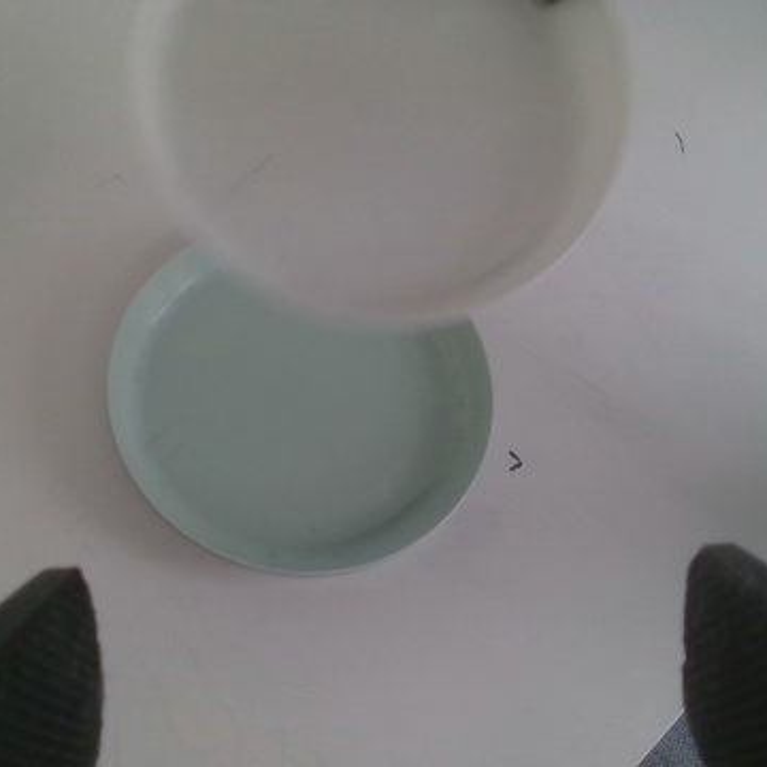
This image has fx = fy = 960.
end effector advance needed to reach the green bowl seen at (303, 427): 34.4 centimetres.
distance, fingertips to the white bowl seen at (378, 148): 27.9 centimetres.
lateral gap from the gripper to the green bowl seen at (303, 427): Left by 3.5 centimetres.
